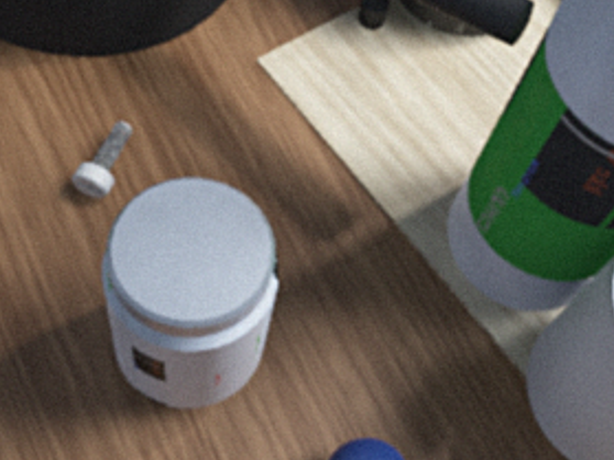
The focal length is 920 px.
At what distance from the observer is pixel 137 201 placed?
369 millimetres

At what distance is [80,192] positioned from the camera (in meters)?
0.49

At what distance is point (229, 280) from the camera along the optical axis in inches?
14.11

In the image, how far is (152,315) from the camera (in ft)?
1.15

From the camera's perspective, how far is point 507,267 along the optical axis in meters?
0.45
